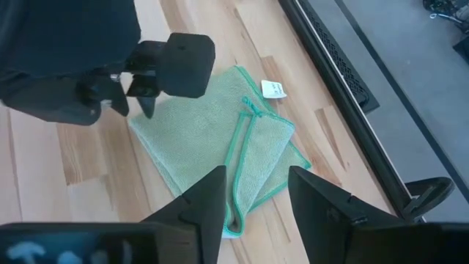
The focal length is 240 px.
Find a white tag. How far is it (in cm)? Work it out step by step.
Pixel: (272, 89)
Opposite edges: (261, 89), (283, 89)
Size in the image = 283 - 261 = 22 px
Actual size ≈ 3.7 cm
Depth = focal length * actual size / size in the image = 240 * 3.7 / 22 = 40.4 cm
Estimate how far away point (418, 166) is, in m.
1.441
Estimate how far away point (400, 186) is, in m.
0.348
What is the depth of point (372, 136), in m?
0.370
